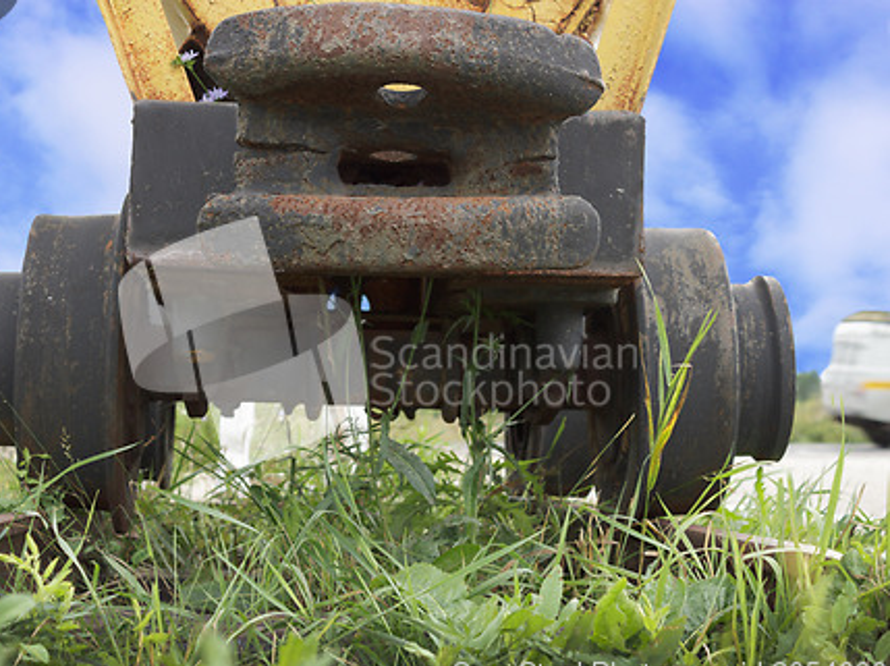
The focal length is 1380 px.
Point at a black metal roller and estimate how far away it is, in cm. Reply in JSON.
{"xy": [77, 362], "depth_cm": 154.5}
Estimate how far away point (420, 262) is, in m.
1.30
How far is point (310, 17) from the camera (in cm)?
129.8
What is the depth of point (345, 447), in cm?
153.1
